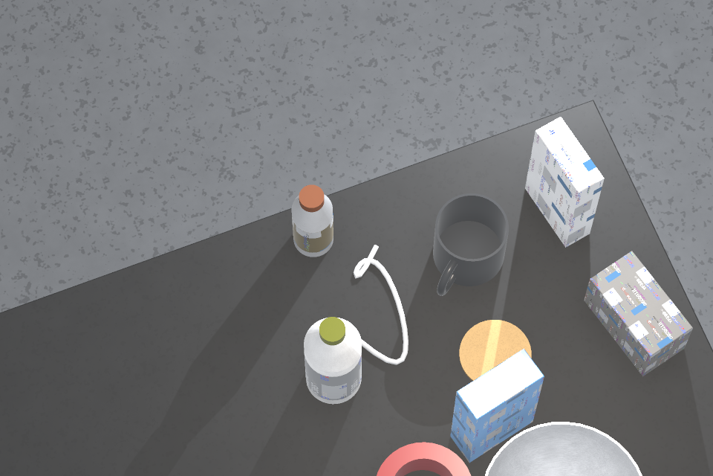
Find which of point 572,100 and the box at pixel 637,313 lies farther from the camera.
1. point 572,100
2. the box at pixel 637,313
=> 1. point 572,100
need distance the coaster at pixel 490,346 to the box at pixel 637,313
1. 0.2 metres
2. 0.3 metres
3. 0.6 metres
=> 1. 0.2 metres
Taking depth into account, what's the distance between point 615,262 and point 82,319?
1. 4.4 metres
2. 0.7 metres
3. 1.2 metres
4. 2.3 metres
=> 2. 0.7 metres
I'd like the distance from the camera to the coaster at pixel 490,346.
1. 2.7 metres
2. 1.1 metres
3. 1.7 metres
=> 1. 2.7 metres
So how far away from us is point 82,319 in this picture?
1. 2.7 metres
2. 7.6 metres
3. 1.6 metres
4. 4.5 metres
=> 1. 2.7 metres
